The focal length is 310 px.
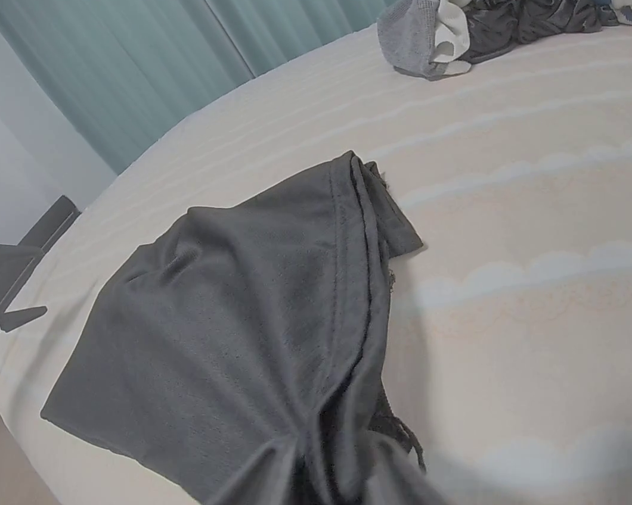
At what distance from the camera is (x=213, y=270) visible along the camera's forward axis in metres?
0.221

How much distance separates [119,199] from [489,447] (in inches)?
35.26

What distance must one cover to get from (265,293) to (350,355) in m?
0.067

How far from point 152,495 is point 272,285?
0.439 feet

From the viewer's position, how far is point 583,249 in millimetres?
109

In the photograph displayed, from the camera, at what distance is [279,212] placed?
0.775 ft

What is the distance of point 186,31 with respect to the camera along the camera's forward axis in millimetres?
1443

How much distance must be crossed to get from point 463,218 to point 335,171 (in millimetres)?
105

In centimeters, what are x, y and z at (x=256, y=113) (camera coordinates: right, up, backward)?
(-12.3, 28.7, -60.7)

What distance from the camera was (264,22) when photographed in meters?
1.368

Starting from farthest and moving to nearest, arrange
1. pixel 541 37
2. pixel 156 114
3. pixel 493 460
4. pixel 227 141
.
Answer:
pixel 156 114, pixel 227 141, pixel 541 37, pixel 493 460

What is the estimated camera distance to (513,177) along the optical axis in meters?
0.159

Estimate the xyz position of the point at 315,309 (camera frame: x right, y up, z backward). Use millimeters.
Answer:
(0, -30, -161)

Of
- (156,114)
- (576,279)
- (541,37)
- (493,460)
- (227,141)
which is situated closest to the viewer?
(493,460)

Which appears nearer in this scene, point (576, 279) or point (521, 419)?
point (521, 419)

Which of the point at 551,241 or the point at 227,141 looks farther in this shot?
the point at 227,141

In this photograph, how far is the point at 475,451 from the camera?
0.267ft

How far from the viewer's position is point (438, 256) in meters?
0.147

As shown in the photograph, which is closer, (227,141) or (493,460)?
(493,460)

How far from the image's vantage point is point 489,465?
0.076 meters

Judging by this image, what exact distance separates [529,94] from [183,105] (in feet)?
6.776

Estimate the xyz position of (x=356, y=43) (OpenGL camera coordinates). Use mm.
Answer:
(108, 576, -765)

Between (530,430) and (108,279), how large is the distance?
451 millimetres
